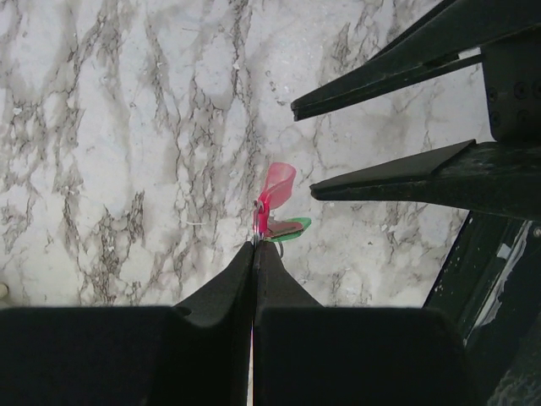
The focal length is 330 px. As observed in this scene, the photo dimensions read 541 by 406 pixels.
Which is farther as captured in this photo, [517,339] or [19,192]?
[19,192]

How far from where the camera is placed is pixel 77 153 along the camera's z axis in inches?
16.18

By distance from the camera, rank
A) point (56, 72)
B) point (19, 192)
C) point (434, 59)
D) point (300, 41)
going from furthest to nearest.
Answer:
point (19, 192)
point (56, 72)
point (300, 41)
point (434, 59)

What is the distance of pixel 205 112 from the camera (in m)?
0.388

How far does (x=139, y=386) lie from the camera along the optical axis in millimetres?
29

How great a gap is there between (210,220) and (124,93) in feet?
0.597

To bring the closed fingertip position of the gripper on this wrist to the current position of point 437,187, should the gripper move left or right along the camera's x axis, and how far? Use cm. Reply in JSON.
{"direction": "right", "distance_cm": 5.7}

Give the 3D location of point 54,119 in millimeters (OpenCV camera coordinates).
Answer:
(-271, -109, 406)

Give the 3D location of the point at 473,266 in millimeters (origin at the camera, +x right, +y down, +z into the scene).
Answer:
(239, 70, 392)

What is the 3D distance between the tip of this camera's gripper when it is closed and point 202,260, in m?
0.290

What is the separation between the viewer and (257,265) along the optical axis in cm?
11.1

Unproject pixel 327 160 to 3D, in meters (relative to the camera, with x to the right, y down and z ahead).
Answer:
(0.063, -0.055, 0.386)

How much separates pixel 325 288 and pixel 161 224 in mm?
222

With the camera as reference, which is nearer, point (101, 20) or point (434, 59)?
point (434, 59)

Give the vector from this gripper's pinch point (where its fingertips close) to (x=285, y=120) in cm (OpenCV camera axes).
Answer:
(2.1, -11.8, 23.3)

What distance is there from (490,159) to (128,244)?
0.419 metres

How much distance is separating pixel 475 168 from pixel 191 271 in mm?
380

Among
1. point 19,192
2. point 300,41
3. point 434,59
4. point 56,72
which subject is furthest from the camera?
point 19,192

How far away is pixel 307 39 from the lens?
36.3 centimetres

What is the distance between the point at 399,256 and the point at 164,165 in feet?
1.004

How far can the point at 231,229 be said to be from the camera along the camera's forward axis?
1.350 ft

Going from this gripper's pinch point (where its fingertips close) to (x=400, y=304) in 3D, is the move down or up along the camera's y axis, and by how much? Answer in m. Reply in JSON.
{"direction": "down", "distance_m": 0.103}

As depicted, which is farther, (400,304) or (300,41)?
(400,304)

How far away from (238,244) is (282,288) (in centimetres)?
32.9

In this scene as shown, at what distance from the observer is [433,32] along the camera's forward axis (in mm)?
90

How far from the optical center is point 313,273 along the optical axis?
16.25 inches

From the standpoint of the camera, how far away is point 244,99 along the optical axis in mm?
381
